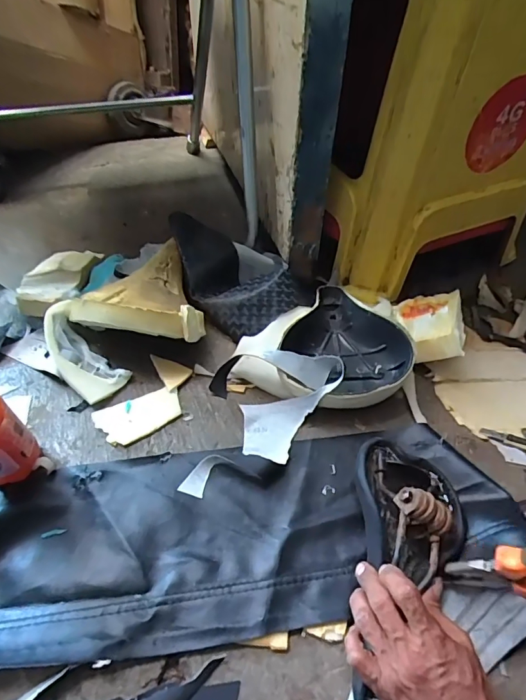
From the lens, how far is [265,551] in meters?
0.476

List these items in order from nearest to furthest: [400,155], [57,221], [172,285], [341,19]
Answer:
[341,19] → [400,155] → [172,285] → [57,221]

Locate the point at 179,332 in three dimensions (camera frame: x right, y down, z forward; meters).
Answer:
(-0.109, -0.022, 0.570)

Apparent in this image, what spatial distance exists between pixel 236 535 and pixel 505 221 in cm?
63.1

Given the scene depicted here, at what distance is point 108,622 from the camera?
417 millimetres

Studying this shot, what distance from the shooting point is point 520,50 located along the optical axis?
1.670 ft

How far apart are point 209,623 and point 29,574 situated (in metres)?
0.193

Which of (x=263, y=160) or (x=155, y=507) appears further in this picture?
(x=263, y=160)

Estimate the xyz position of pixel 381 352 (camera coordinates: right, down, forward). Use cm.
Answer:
(16.7, 0.4, 61.2)

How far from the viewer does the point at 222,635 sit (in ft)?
1.367

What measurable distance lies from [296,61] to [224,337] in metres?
0.361

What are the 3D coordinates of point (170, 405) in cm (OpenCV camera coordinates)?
(-12.3, 7.4, 57.5)

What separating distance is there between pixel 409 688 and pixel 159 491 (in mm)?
306

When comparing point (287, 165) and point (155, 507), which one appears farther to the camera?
point (287, 165)

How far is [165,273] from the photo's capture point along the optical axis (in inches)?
25.15

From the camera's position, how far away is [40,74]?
0.861 metres

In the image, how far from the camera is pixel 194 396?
59.4 centimetres

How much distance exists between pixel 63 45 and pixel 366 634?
1.077 metres

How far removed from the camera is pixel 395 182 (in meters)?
0.579

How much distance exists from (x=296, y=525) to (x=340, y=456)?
0.100m

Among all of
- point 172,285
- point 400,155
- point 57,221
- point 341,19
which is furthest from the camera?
point 57,221

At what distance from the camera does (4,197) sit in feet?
2.750

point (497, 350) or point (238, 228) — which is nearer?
point (497, 350)
